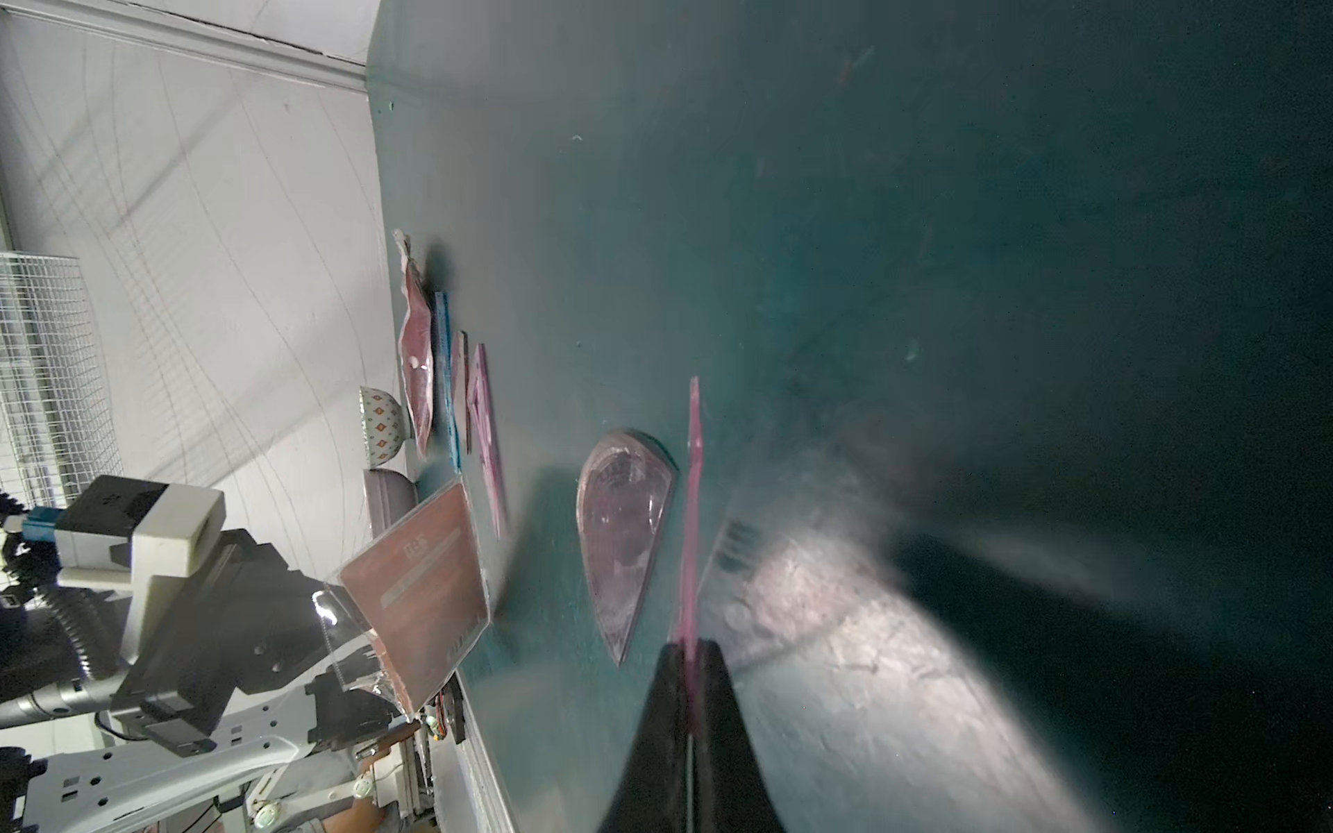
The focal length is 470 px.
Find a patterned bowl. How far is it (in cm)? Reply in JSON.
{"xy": [382, 411], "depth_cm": 69.5}
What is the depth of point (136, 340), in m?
0.629
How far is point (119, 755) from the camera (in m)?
0.423
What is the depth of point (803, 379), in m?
0.116
